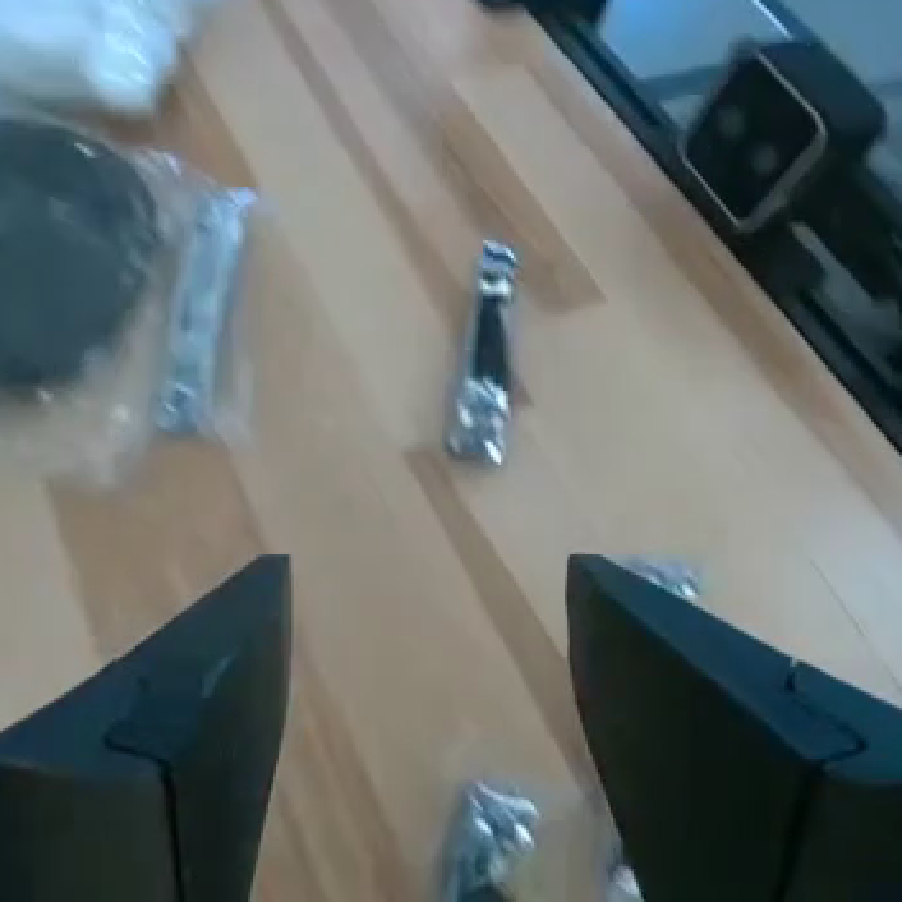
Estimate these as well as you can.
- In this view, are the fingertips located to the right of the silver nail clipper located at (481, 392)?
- no
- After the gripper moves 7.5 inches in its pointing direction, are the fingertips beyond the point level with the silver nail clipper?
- yes
